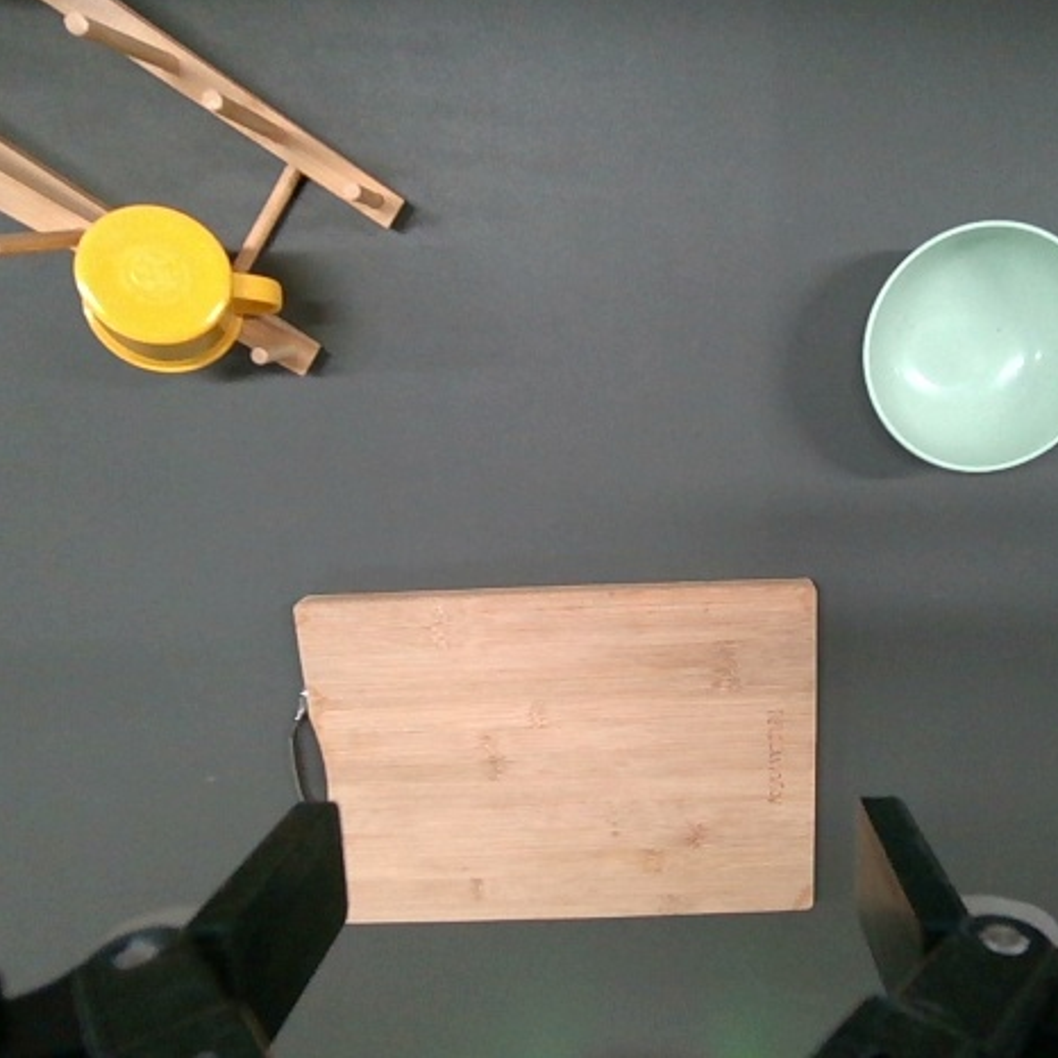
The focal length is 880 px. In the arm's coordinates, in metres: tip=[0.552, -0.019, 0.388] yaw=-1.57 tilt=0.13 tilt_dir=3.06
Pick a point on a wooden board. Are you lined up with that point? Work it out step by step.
Wooden board: pixel (564, 743)
Spot straight below the gripper: (648, 484)
Offset right in the picture ≈ -0.059 m
Offset up in the picture ≈ -0.171 m
Picture right, in the arm's axes = (cos(yaw), sin(yaw)) = (cos(-1.57), sin(-1.57)) = (0.001, -1.000)
Picture up, in the arm's axes = (-sin(yaw), cos(yaw)) = (1.000, 0.001)
Move = offset right × picture right + offset up × picture up = -0.059 × (0.001, -1.000) + (-0.171) × (1.000, 0.001) = (-0.171, 0.059) m
New position = tip + move = (0.552, -0.019) + (-0.171, 0.059) = (0.381, 0.040) m
Distance to move = √((-0.171)² + 0.059²) = 0.181 m
Lined up (within 0.02 m)? 0.181 ≥ 0.02, so no
